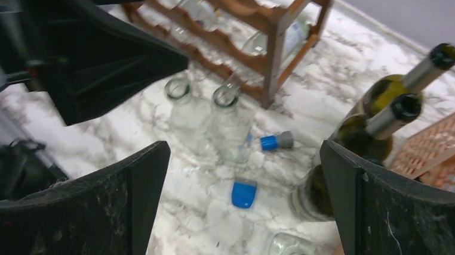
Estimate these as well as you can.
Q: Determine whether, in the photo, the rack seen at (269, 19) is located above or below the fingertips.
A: above
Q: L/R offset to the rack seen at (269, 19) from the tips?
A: 1.0 inches to the right
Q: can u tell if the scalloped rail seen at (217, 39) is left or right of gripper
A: left
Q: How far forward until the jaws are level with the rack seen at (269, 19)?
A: around 8.6 inches
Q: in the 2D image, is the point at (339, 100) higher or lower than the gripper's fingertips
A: higher
